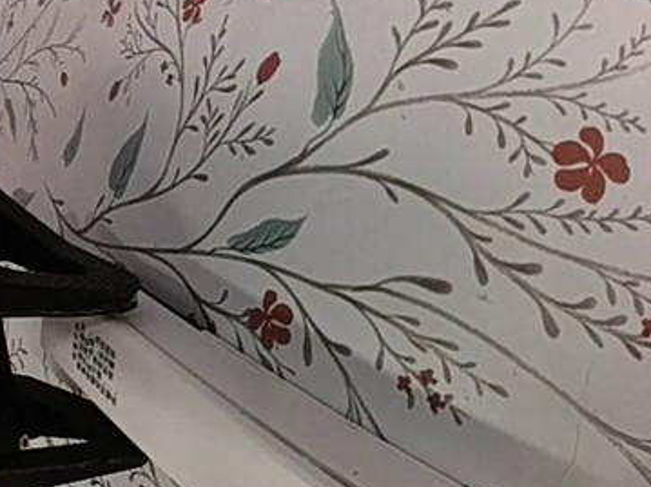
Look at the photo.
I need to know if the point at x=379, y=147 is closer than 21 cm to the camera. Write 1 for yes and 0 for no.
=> 1
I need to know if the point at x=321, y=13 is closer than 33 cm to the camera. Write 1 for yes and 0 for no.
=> 1
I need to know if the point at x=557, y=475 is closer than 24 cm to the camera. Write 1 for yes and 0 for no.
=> 1
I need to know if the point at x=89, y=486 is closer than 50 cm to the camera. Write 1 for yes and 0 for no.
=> 1
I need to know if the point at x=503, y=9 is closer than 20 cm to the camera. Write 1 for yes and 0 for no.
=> 1
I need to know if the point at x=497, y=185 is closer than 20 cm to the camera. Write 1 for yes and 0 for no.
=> 1
